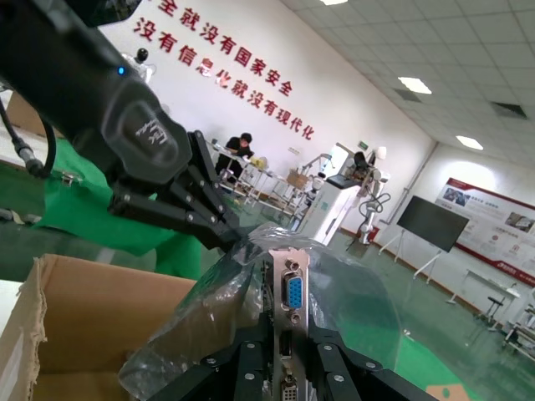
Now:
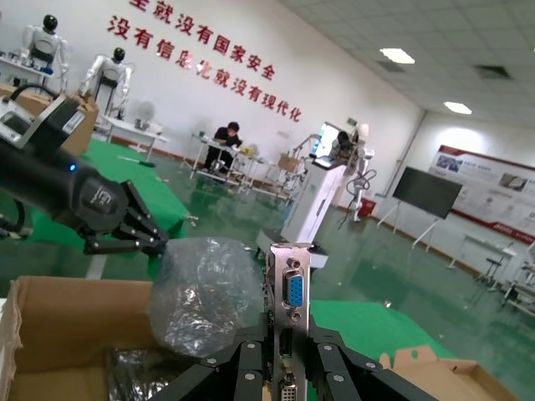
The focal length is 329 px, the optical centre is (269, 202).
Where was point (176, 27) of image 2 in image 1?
[201, 35]
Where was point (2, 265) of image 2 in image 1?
[1, 249]
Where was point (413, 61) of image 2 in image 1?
[430, 92]
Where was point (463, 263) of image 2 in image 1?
[464, 299]
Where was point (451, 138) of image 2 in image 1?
[460, 171]
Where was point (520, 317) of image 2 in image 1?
[519, 360]
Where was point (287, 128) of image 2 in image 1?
[298, 145]
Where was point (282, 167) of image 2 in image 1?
[291, 183]
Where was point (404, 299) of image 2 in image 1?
[402, 328]
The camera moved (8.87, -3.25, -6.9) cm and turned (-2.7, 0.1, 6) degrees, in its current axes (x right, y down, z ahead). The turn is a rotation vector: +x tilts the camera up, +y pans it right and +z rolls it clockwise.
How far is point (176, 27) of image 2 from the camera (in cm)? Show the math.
In image 1: (201, 35)
Lens distortion: small
With the camera's turn undone = (201, 35) rotated by (2.7, -0.1, -6) degrees = (180, 23)
Shift in x = 180 - 176 = 4 px, too small to triangulate
Estimated depth ≈ 615.8 cm
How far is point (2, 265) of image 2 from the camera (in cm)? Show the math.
In image 1: (1, 249)
Lens distortion: small
With the camera's turn undone = (1, 249) rotated by (2.7, -0.1, -6) degrees = (8, 261)
Shift in x = 8 - 2 = 6 px, too small to triangulate
Estimated depth ≈ 183.0 cm
